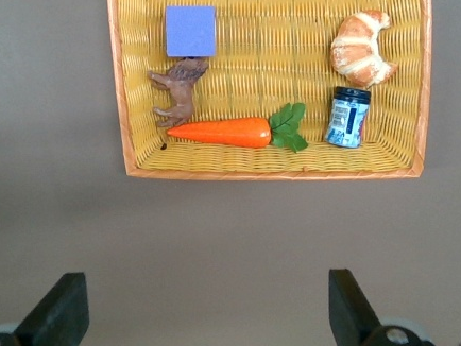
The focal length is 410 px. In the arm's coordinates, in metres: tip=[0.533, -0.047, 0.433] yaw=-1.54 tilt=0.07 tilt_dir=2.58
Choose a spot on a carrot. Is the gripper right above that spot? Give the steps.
Carrot: at (254, 133)
Going straight down, the gripper lands at: (238, 118)
Offset right in the image ≈ 0.022 m
Offset up in the image ≈ -0.019 m
Image right, in the arm's axes = (cos(yaw), sin(yaw)) = (cos(-1.54), sin(-1.54)) = (0.031, -1.000)
Image up, in the arm's axes = (-sin(yaw), cos(yaw)) = (1.000, 0.031)
Move = offset right × image right + offset up × image up = 0.022 × (0.031, -1.000) + (-0.019) × (1.000, 0.031) = (-0.018, -0.023) m
Target = tip + move = (0.533, -0.047) + (-0.018, -0.023) = (0.515, -0.070) m
Distance to move = √((-0.018)² + (-0.023)²) = 0.029 m
Lined up (within 0.02 m)? 0.029 ≥ 0.02, so no
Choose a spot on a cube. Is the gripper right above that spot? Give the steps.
Cube: at (190, 24)
Going straight down, the gripper lands at: (238, 118)
Offset right in the image ≈ -0.056 m
Offset up in the image ≈ 0.124 m
Image right, in the arm's axes = (cos(yaw), sin(yaw)) = (cos(-1.54), sin(-1.54)) = (0.031, -1.000)
Image up, in the arm's axes = (-sin(yaw), cos(yaw)) = (1.000, 0.031)
Move = offset right × image right + offset up × image up = -0.056 × (0.031, -1.000) + 0.124 × (1.000, 0.031) = (0.122, 0.060) m
Target = tip + move = (0.533, -0.047) + (0.122, 0.060) = (0.655, 0.013) m
Distance to move = √(0.122² + 0.060²) = 0.136 m
Lined up (within 0.02 m)? 0.136 ≥ 0.02, so no
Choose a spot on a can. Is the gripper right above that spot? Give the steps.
Can: at (352, 101)
Going straight down, the gripper lands at: (238, 118)
Offset right in the image ≈ 0.152 m
Offset up in the image ≈ 0.025 m
Image right, in the arm's axes = (cos(yaw), sin(yaw)) = (cos(-1.54), sin(-1.54)) = (0.031, -1.000)
Image up, in the arm's axes = (-sin(yaw), cos(yaw)) = (1.000, 0.031)
Move = offset right × image right + offset up × image up = 0.152 × (0.031, -1.000) + 0.025 × (1.000, 0.031) = (0.030, -0.151) m
Target = tip + move = (0.533, -0.047) + (0.030, -0.151) = (0.563, -0.198) m
Distance to move = √(0.030² + (-0.151)²) = 0.154 m
Lined up (within 0.02 m)? 0.154 ≥ 0.02, so no
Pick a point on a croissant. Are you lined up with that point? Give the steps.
Croissant: at (356, 58)
Going straight down, the gripper lands at: (238, 118)
Offset right in the image ≈ 0.156 m
Offset up in the image ≈ 0.080 m
Image right, in the arm's axes = (cos(yaw), sin(yaw)) = (cos(-1.54), sin(-1.54)) = (0.031, -1.000)
Image up, in the arm's axes = (-sin(yaw), cos(yaw)) = (1.000, 0.031)
Move = offset right × image right + offset up × image up = 0.156 × (0.031, -1.000) + 0.080 × (1.000, 0.031) = (0.085, -0.154) m
Target = tip + move = (0.533, -0.047) + (0.085, -0.154) = (0.618, -0.201) m
Distance to move = √(0.085² + (-0.154)²) = 0.176 m
Lined up (within 0.02 m)? 0.176 ≥ 0.02, so no
